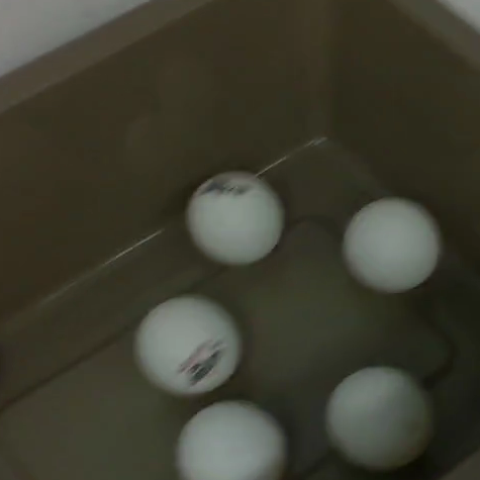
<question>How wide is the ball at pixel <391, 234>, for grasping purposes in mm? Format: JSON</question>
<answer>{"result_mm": 38}</answer>
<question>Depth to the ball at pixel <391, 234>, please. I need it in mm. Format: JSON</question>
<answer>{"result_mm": 360}</answer>
